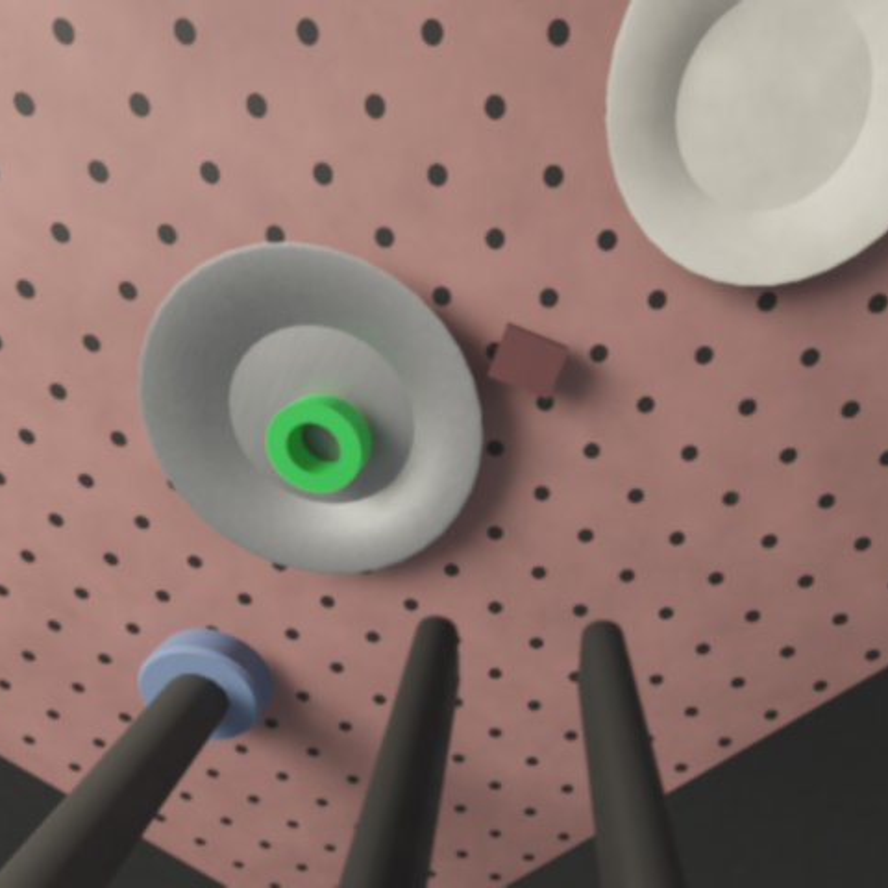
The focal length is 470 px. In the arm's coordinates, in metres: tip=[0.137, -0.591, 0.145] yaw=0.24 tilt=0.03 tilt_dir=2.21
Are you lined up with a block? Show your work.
Block: at (528, 359)
Going straight down, the gripper lands at: (528, 390)
Gap right in the picture ≈ -0.001 m
Gap up in the picture ≈ 0.022 m
Picture right, in the arm's axes = (cos(yaw), sin(yaw)) = (cos(0.24), sin(0.24)) = (0.971, 0.238)
Picture up, in the arm's axes = (-sin(yaw), cos(yaw)) = (-0.238, 0.971)
Move = gap right × picture right + gap up × picture up = -0.001 × (0.971, 0.238) + 0.022 × (-0.238, 0.971) = (-0.006, 0.021) m
Target = tip + move = (0.137, -0.591) + (-0.006, 0.021) = (0.131, -0.570) m
Length of the move = √((-0.006)² + 0.021²) = 0.022 m
Lined up (within 0.02 m)? 0.022 ≥ 0.02, so no
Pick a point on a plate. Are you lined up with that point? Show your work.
Plate: at (287, 352)
Going straight down, the gripper lands at: (528, 390)
Gap right in the picture ≈ -0.139 m
Gap up in the picture ≈ 0.021 m
Picture right, in the arm's axes = (cos(yaw), sin(yaw)) = (cos(0.24), sin(0.24)) = (0.971, 0.238)
Picture up, in the arm's axes = (-sin(yaw), cos(yaw)) = (-0.238, 0.971)
Move = gap right × picture right + gap up × picture up = -0.139 × (0.971, 0.238) + 0.021 × (-0.238, 0.971) = (-0.140, -0.013) m
Target = tip + move = (0.137, -0.591) + (-0.140, -0.013) = (-0.003, -0.604) m
Length of the move = √((-0.140)² + (-0.013)²) = 0.141 m
Lined up (within 0.02 m)? 0.141 ≥ 0.02, so no
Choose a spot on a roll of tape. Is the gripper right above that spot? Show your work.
Roll of tape: at (296, 454)
Going straight down, the gripper lands at: (528, 390)
Gap right in the picture ≈ -0.137 m
Gap up in the picture ≈ -0.038 m
Picture right, in the arm's axes = (cos(yaw), sin(yaw)) = (cos(0.24), sin(0.24)) = (0.971, 0.238)
Picture up, in the arm's axes = (-sin(yaw), cos(yaw)) = (-0.238, 0.971)
Move = gap right × picture right + gap up × picture up = -0.137 × (0.971, 0.238) + (-0.038) × (-0.238, 0.971) = (-0.124, -0.070) m
Target = tip + move = (0.137, -0.591) + (-0.124, -0.070) = (0.013, -0.661) m
Length of the move = √((-0.124)² + (-0.070)²) = 0.142 m
Lined up (within 0.02 m)? 0.142 ≥ 0.02, so no
